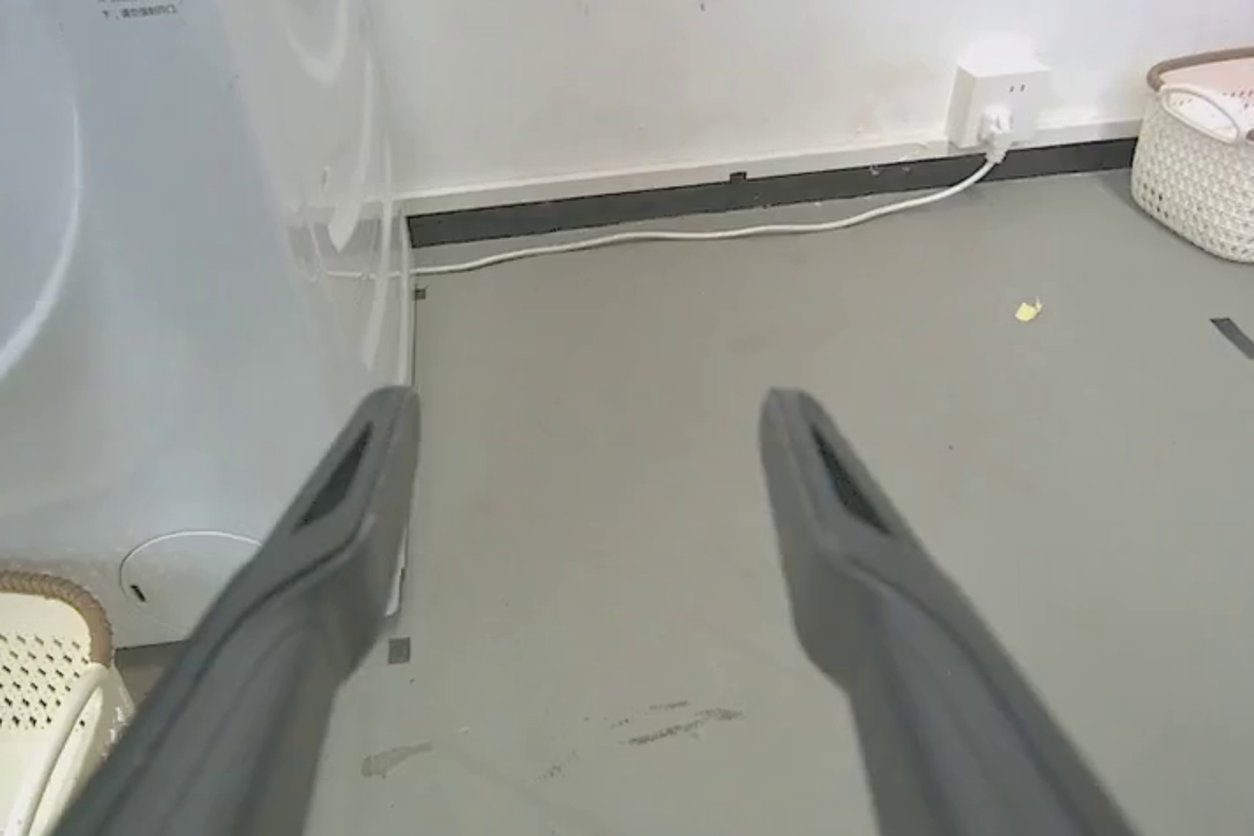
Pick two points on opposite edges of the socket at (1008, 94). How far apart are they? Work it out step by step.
Physical size ≈ 11.3 cm
Opposite edges: (952, 94), (1050, 94)
Size in the image = 1050 - 952 = 98 px
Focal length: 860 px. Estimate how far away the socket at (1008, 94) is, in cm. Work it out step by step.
Depth = focal length × physical size / size in the image = 860 × 11.3 / 98 = 99.2 cm
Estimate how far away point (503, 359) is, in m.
0.877
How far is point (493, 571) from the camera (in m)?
0.676
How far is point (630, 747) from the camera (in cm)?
56.3
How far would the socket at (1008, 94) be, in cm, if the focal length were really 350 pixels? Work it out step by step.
Depth = focal length × physical size / size in the image = 350 × 11.3 / 98 = 40.4 cm
